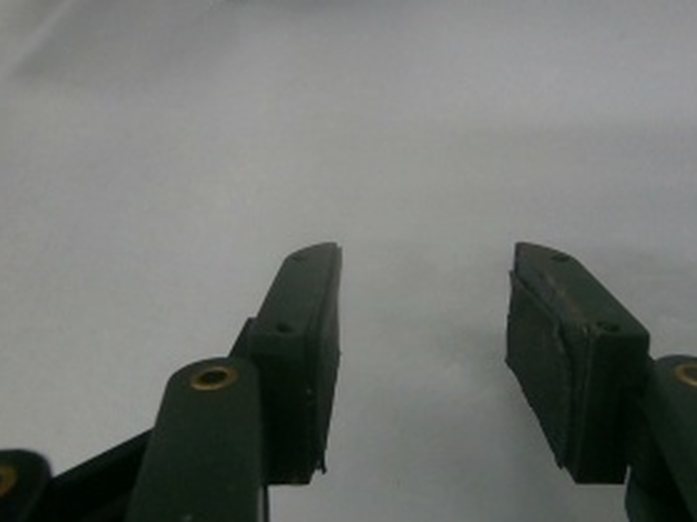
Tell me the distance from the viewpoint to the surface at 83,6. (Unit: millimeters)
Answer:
Estimated at 291 millimeters.
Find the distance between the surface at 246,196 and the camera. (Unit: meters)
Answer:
Maybe 0.177 meters.
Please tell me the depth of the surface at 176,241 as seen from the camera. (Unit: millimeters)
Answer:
Roughly 179 millimeters.
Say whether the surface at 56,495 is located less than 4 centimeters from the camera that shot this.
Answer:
No
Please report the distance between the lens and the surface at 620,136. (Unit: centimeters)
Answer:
Roughly 13.8 centimeters from the viewpoint.
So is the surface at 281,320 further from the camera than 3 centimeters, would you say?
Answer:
Yes
